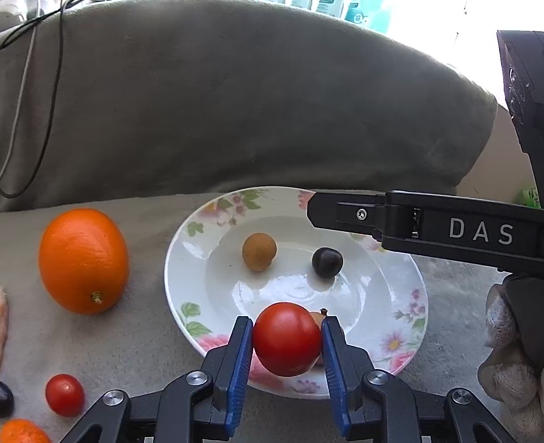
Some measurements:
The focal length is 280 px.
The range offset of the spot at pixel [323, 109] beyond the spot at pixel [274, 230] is 4.9 cm.
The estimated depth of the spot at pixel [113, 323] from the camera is 15.2 cm.
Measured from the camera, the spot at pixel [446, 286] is 22.4 cm away.
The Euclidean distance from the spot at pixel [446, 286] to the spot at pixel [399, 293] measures 8.5 cm.
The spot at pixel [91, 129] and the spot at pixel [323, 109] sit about 23.3 cm from each other.
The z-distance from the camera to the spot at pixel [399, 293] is 18.4 cm.
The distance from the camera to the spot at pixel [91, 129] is 21.7 cm.
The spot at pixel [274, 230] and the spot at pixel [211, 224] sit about 5.3 cm from each other.
